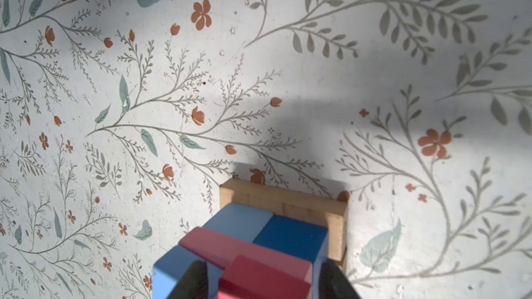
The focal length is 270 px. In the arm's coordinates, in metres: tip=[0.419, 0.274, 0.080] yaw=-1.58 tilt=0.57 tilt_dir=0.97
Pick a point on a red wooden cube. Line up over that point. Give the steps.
Red wooden cube: at (265, 298)
Spot straight below the gripper: (260, 275)
Offset right in the image ≈ 0.004 m
Offset up in the image ≈ -0.004 m
Image right, in the arm's axes = (cos(yaw), sin(yaw)) = (cos(-1.58), sin(-1.58)) = (-0.009, -1.000)
Image up, in the arm's axes = (-sin(yaw), cos(yaw)) = (1.000, -0.009)
Move = offset right · image right + offset up · image up = 0.004 · (-0.009, -1.000) + (-0.004) · (1.000, -0.009) = (-0.004, -0.004) m
New position = tip + move = (0.419, 0.274) + (-0.004, -0.004) = (0.415, 0.270) m
Length of the move = √((-0.004)² + (-0.004)²) = 0.006 m
Already lined up (within 0.02 m)? 0.006 < 0.02, so yes
